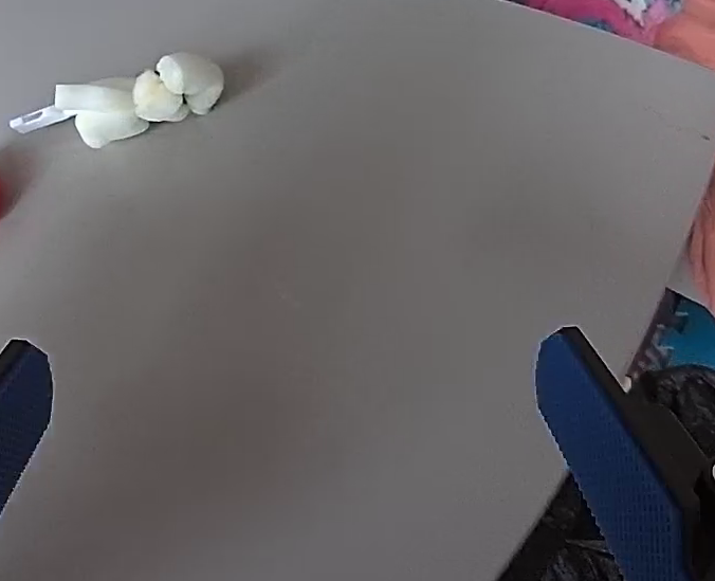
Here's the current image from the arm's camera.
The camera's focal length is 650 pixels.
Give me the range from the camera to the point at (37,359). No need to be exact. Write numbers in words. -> one hundred six millimetres
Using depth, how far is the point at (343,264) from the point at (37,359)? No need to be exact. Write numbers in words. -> one hundred forty-one millimetres
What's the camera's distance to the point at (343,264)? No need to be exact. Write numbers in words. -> two hundred thirty-six millimetres
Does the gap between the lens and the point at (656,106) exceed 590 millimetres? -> no
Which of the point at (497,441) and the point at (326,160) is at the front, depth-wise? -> the point at (497,441)
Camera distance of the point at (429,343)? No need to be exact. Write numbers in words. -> two hundred fifteen millimetres
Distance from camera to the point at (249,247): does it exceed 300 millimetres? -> no
